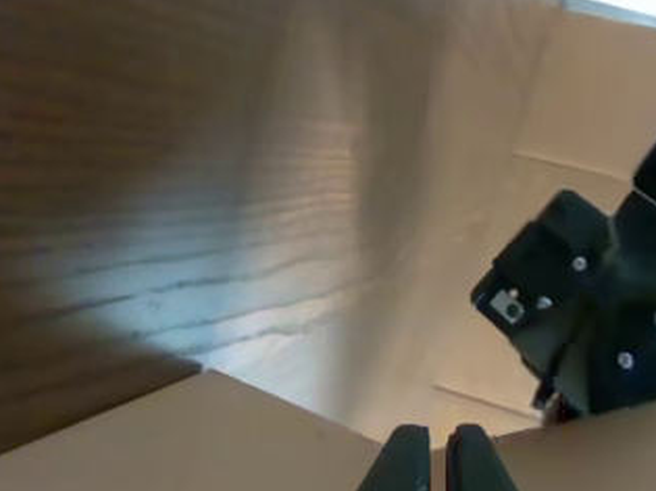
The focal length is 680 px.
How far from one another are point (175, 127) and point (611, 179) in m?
0.804

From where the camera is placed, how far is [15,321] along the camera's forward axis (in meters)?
0.194

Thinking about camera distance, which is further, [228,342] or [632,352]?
[228,342]

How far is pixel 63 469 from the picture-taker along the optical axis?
0.688 ft

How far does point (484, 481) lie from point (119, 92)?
158mm

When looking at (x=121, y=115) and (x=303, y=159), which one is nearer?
(x=121, y=115)

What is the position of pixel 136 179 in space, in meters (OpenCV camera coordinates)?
(-0.057, -0.020, 0.217)

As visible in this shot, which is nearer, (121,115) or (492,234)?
(121,115)

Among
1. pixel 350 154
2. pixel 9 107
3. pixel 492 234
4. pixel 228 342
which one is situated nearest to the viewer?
pixel 9 107

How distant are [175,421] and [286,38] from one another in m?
0.149

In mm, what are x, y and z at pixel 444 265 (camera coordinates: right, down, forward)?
(132, 22, 745)

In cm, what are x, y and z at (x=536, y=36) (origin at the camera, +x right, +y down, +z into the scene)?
(25.2, -25.3, 78.1)

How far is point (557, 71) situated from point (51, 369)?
0.839 m

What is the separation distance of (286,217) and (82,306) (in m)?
0.127

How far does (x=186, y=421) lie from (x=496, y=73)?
50.5 cm

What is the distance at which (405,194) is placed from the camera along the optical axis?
0.500 meters

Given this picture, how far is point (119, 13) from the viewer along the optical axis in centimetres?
18.5

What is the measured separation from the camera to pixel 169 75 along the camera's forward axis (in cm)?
21.3

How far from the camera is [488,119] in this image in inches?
26.93

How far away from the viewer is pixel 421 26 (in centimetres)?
40.1

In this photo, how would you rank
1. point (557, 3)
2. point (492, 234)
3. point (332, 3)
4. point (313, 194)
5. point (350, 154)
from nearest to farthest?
point (332, 3) < point (313, 194) < point (350, 154) < point (557, 3) < point (492, 234)

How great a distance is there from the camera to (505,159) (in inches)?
34.58

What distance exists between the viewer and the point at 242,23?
235mm
